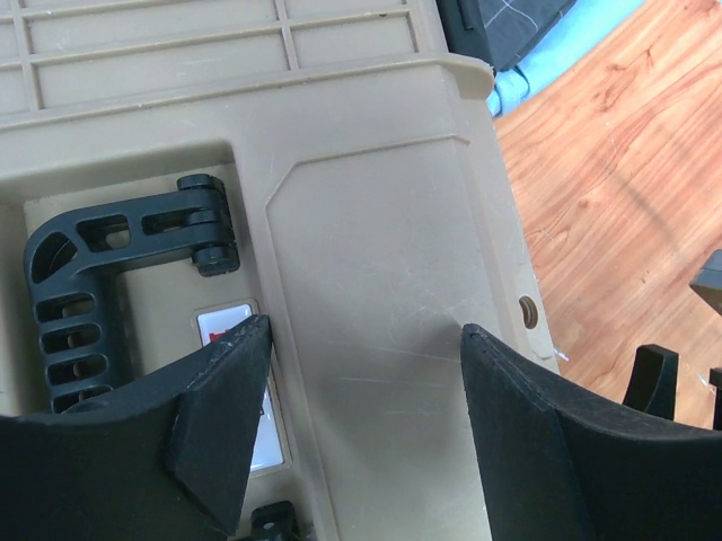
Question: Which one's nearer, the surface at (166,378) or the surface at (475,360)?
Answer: The surface at (166,378)

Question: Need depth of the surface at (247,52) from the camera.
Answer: Roughly 168 mm

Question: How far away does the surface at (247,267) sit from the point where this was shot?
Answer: Roughly 168 mm

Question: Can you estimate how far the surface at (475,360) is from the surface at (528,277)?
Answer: Roughly 74 mm

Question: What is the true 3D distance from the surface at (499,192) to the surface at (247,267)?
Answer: Roughly 109 mm

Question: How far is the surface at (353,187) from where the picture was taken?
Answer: Roughly 166 mm

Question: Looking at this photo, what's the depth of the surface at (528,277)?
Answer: Roughly 187 mm

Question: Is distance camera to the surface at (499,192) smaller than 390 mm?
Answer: Yes

